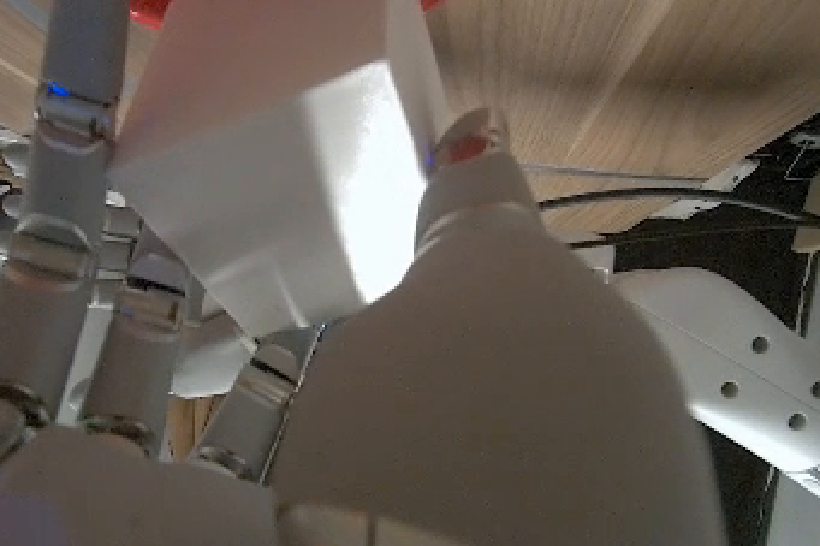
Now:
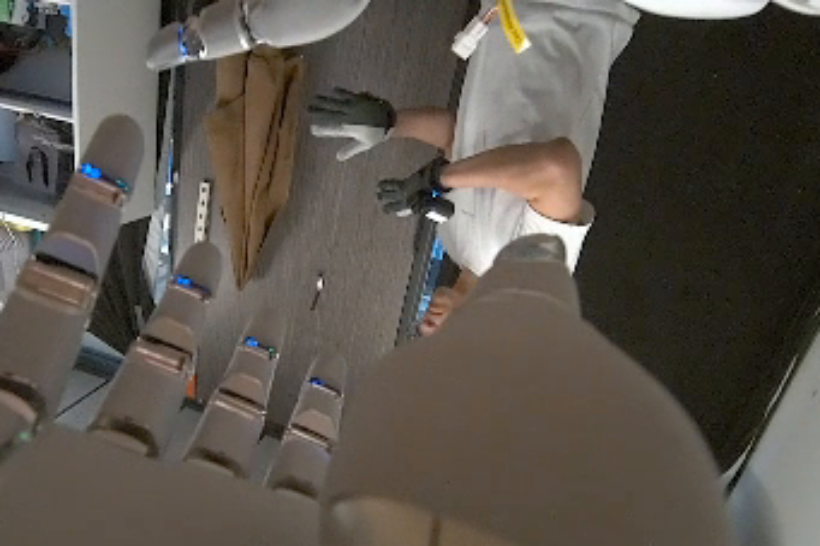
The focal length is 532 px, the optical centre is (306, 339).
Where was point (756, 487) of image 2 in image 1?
out of view
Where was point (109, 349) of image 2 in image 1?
out of view
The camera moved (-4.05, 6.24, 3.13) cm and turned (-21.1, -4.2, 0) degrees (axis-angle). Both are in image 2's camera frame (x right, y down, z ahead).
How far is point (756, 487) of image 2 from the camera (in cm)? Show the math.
In image 1: out of view, so can't triangulate
Depth by eye ≈ 167.1 cm
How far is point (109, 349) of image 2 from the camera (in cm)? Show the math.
In image 1: out of view, so can't triangulate
Depth by eye ≈ 244.7 cm
